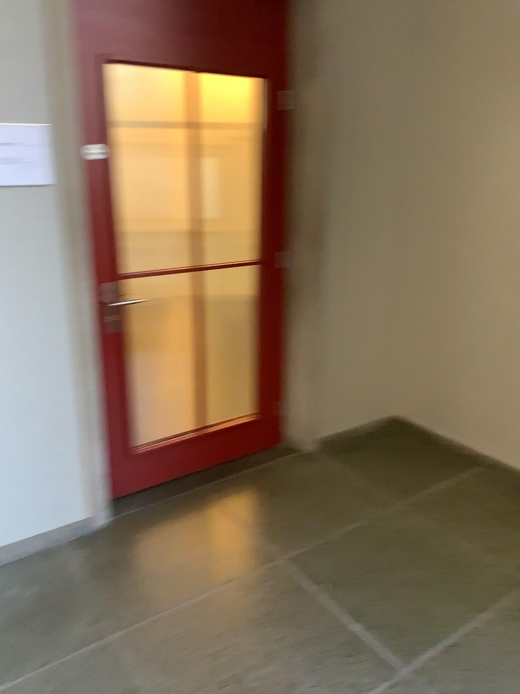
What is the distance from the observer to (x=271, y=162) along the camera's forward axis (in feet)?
9.55

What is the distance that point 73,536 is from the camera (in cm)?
254

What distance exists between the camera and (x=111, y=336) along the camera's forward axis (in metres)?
2.66

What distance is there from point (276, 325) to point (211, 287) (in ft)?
1.46

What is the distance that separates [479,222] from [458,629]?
1864mm

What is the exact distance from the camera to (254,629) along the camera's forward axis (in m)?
2.06

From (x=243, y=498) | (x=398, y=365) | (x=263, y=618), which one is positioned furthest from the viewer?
(x=398, y=365)

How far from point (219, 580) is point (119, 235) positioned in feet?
4.97

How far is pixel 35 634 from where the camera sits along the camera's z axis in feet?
6.62

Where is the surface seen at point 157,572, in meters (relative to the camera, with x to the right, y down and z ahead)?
(-0.41, 0.94, 2.33)

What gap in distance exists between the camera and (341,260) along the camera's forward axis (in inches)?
127

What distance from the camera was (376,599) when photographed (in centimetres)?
219

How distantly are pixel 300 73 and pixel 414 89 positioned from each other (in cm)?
70

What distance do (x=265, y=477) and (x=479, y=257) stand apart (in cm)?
158

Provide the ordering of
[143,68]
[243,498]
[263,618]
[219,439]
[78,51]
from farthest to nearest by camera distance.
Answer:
[219,439]
[243,498]
[143,68]
[78,51]
[263,618]

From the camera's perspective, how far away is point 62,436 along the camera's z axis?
8.05ft

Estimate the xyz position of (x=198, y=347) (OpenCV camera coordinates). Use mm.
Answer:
(-315, 39, 2963)

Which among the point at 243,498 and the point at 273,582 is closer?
the point at 273,582

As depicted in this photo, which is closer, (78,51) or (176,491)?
(78,51)

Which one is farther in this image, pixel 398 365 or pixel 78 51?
pixel 398 365

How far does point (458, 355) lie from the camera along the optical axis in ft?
10.3

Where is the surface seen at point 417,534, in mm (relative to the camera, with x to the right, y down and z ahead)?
(714, 878, 2600)

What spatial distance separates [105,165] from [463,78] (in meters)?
1.79
